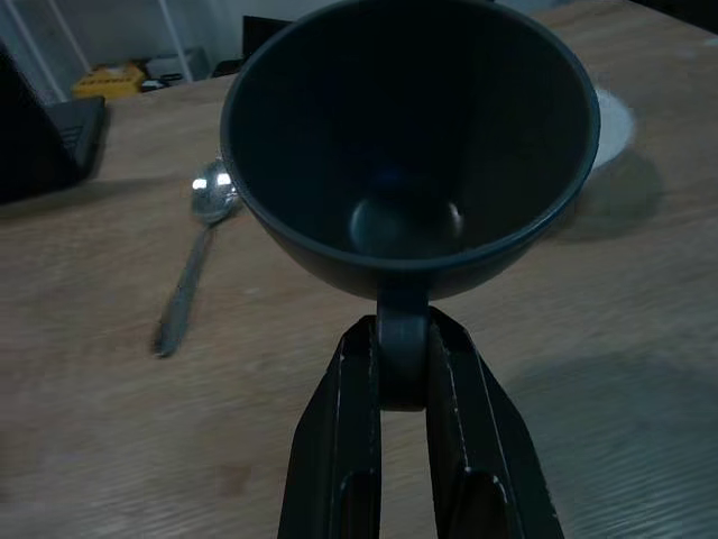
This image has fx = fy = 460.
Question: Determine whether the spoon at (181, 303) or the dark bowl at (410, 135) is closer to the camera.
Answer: The dark bowl is nearer the lens.

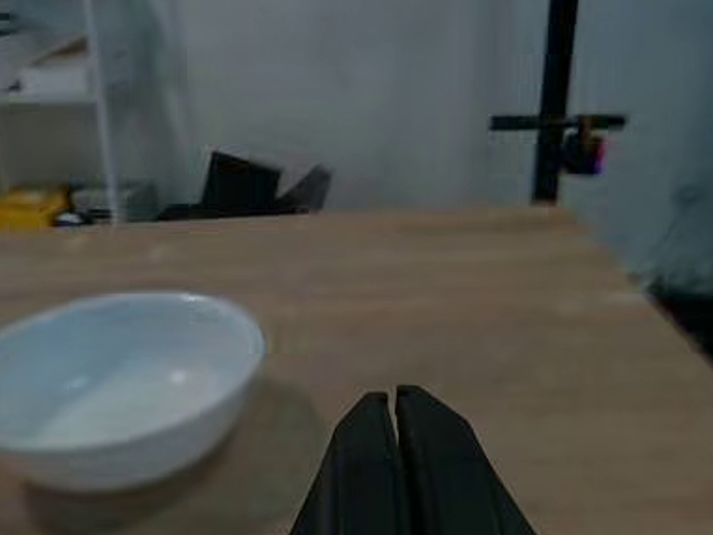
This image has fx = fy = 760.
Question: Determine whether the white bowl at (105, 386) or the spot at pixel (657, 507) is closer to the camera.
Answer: The spot at pixel (657, 507) is nearer the lens.

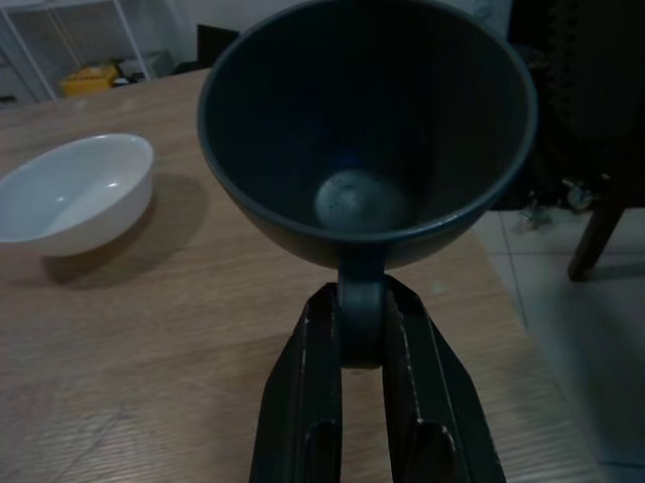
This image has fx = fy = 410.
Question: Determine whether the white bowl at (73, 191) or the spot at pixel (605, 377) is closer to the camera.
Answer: The white bowl at (73, 191) is nearer the lens.

